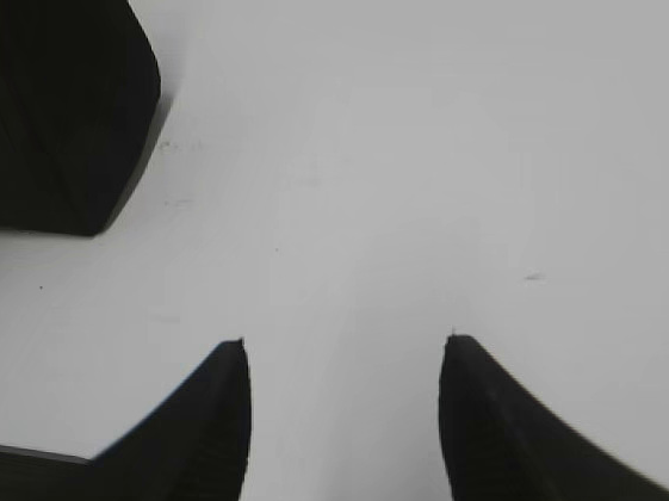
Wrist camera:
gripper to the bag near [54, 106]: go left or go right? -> left
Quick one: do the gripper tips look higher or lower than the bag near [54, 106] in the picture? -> lower
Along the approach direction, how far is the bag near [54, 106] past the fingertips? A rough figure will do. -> 25 cm
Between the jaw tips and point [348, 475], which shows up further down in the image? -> point [348, 475]
